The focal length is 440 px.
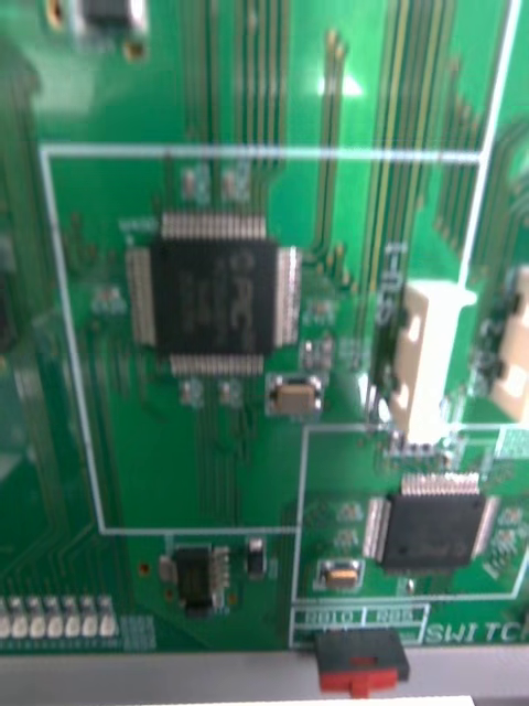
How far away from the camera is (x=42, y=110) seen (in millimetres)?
30

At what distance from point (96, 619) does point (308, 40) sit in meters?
0.060

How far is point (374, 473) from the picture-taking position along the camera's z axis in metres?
0.043

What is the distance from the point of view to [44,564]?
46mm

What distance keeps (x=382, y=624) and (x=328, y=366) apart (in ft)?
0.117

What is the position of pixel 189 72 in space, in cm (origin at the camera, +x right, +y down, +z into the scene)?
(-0.5, -1.9, 2.9)

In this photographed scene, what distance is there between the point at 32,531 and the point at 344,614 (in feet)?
0.120

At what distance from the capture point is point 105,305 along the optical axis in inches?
1.38

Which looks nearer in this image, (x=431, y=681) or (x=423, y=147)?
(x=423, y=147)

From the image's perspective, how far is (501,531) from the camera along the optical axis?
1.83 inches

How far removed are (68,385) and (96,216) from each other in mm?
15

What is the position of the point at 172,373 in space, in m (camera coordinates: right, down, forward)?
(-0.008, 0.002, 0.038)

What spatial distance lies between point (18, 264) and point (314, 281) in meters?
0.023

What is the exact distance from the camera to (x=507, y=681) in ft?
0.188

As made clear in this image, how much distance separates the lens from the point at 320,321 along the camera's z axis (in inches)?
1.43

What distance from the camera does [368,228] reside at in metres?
0.034

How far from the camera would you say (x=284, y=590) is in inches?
1.93

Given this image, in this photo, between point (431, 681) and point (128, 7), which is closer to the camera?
point (128, 7)

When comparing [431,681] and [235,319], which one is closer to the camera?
[235,319]

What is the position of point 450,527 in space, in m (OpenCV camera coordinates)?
(0.020, 0.018, 0.045)

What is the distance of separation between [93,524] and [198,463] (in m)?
0.014
